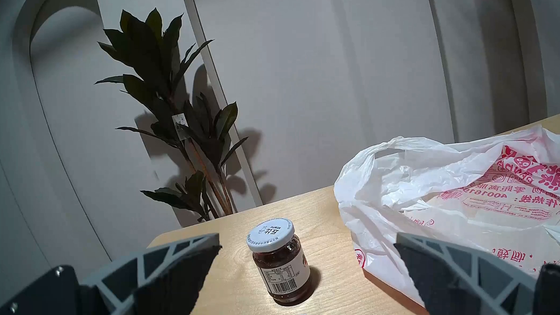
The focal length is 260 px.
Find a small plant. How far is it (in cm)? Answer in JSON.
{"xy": [145, 49], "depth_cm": 103.2}
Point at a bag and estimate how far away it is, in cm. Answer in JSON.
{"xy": [535, 196], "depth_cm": 33.4}
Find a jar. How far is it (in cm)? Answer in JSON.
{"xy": [273, 244], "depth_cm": 27.2}
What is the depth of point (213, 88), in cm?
138.6
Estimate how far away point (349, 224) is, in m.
0.325
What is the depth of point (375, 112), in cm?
149.9
